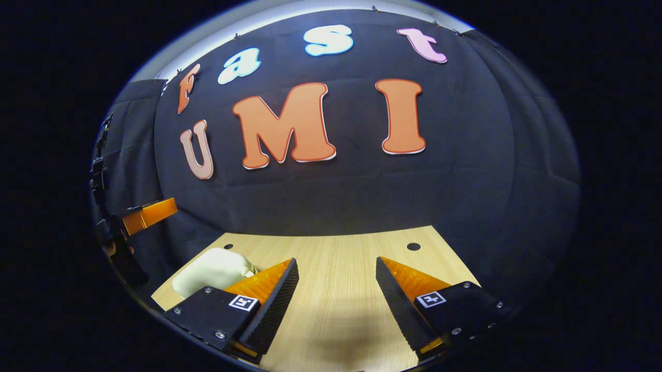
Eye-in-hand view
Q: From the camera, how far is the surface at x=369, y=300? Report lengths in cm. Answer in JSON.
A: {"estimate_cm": 35.9}
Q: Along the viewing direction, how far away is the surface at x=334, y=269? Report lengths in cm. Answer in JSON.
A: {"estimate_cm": 51.3}
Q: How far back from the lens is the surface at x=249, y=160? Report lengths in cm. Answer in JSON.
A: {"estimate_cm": 57.7}
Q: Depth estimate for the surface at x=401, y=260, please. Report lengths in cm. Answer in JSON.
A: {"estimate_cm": 50.8}
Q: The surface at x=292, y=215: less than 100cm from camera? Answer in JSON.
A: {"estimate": true}
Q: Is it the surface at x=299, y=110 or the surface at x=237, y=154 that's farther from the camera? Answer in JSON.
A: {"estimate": "surface at x=237, y=154"}
